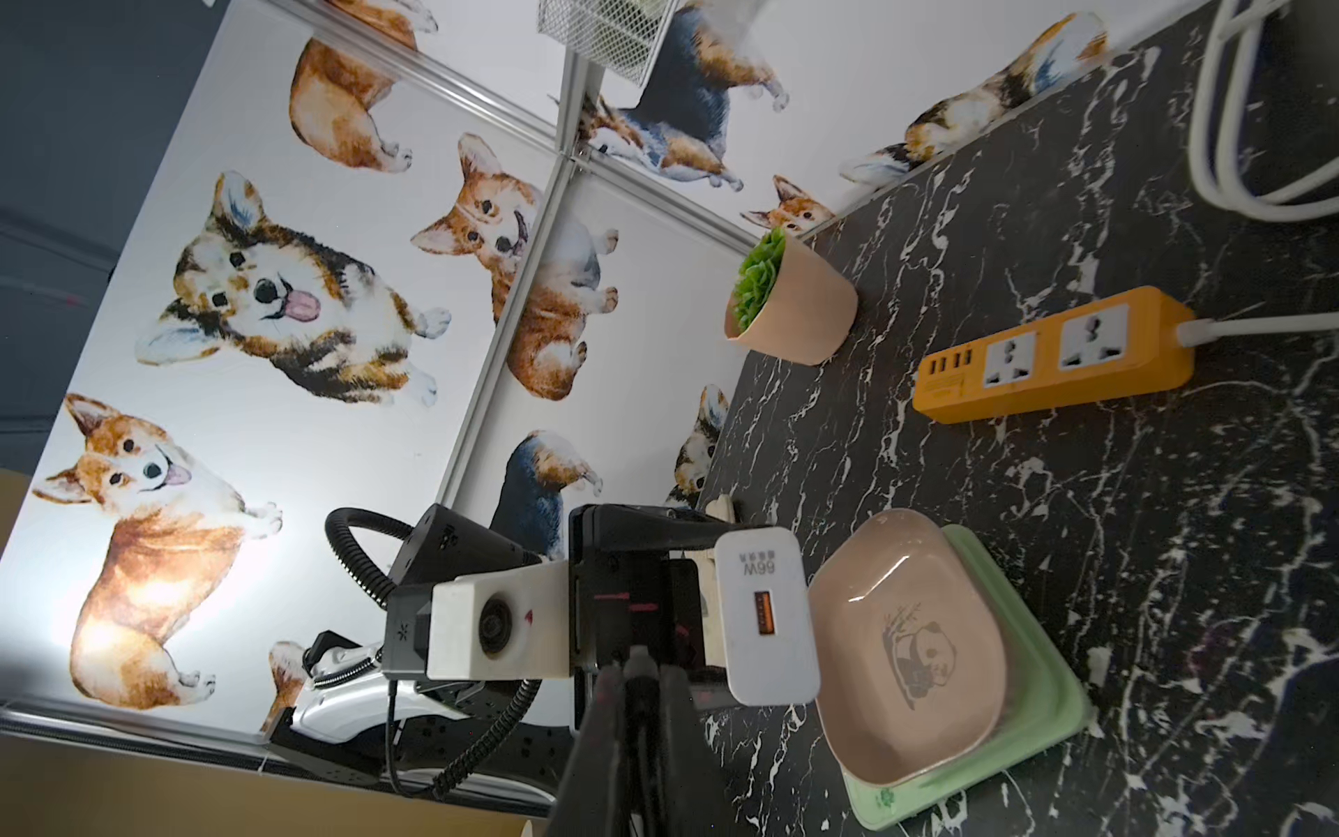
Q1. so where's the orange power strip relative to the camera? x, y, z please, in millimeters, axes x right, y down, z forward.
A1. 272, -41, 280

